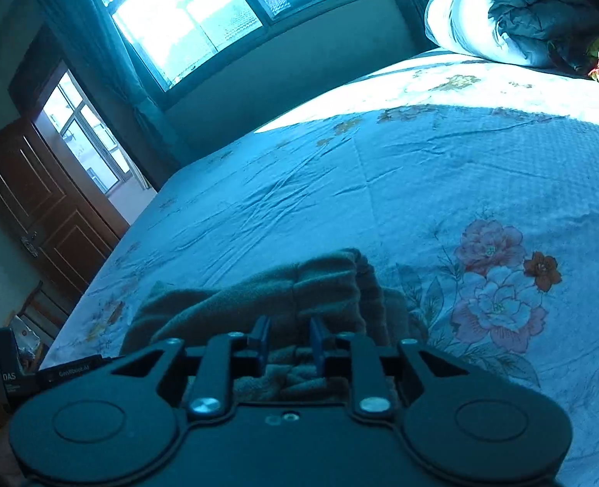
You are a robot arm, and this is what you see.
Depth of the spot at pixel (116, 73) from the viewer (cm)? Close to 127.4 cm.
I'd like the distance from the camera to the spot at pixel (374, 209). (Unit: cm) That's 30.2 cm.
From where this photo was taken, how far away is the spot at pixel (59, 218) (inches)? Maybe 68.5 in.
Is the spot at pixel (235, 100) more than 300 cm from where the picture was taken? nope
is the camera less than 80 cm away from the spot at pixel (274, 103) nope
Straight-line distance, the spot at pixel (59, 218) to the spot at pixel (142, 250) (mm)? Roughly 1861 mm in a straight line.
